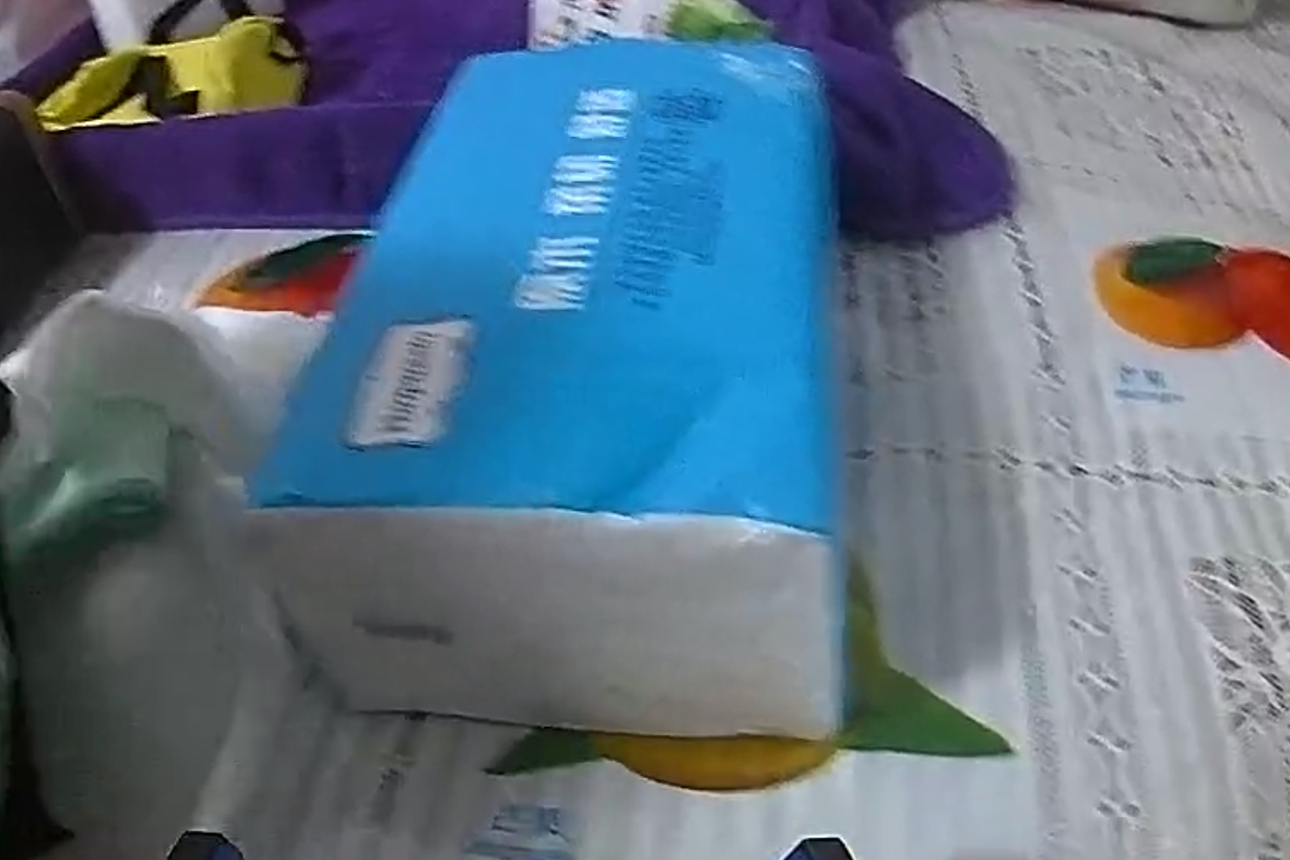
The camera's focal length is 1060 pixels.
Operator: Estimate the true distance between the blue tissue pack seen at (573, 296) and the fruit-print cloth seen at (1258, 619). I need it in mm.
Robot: 144mm.
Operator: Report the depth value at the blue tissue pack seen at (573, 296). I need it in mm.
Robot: 163mm.
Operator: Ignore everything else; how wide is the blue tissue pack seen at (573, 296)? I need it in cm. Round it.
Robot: 9cm.
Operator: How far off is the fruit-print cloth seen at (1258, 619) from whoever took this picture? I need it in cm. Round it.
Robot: 17cm.
